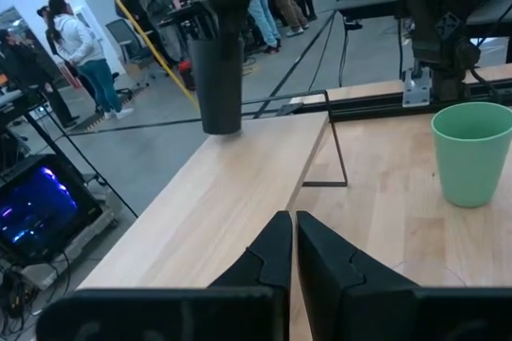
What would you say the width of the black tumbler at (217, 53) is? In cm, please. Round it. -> approx. 6 centimetres
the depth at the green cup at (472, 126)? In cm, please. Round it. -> approx. 40 centimetres
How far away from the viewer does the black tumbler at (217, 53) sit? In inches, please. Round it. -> approx. 15 inches
